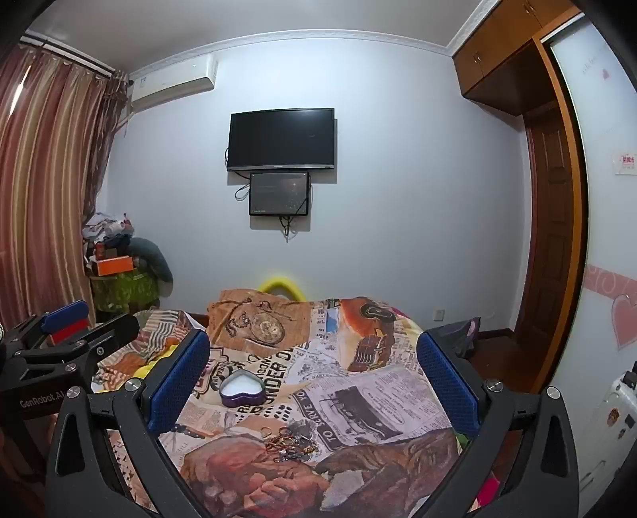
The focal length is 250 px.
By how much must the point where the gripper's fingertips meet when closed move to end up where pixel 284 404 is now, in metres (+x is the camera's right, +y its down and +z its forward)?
(-0.049, 0.223, 0.271)

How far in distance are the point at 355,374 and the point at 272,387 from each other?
0.645ft

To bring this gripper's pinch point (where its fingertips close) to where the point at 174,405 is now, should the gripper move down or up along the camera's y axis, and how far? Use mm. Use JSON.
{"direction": "down", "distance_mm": 18}

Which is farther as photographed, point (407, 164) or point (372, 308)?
point (407, 164)

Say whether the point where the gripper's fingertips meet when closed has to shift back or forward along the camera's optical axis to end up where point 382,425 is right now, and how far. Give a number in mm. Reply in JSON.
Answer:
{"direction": "forward", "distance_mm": 225}

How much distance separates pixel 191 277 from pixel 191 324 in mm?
738

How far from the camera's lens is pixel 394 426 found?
347 mm

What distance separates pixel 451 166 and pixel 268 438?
1878mm

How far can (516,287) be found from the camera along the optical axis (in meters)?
1.598

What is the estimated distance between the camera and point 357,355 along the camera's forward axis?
0.667 metres

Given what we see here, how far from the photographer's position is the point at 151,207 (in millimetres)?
1658

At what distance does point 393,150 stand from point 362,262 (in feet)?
2.668

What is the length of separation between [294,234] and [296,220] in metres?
0.098

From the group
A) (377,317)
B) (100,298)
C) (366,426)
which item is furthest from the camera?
(100,298)

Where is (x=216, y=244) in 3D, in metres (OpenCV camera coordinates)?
(-0.681, -0.142, 1.682)

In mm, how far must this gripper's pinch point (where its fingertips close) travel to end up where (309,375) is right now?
457

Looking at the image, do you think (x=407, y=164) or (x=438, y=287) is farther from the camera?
(x=438, y=287)

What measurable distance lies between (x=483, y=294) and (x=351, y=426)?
6.075 ft

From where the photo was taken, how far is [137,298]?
1470 millimetres

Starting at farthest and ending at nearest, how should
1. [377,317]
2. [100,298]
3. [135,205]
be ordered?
[135,205] > [100,298] > [377,317]

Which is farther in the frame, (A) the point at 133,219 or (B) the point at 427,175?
(A) the point at 133,219

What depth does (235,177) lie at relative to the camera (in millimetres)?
1591

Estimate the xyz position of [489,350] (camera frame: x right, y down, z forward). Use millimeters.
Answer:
(1452, 706, 1515)

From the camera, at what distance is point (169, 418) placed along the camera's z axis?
67 mm

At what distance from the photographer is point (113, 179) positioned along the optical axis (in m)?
1.634

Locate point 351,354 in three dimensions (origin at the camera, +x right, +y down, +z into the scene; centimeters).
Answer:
(11.8, 26.0, 67.0)

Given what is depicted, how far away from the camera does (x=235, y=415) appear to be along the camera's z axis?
40.7 cm
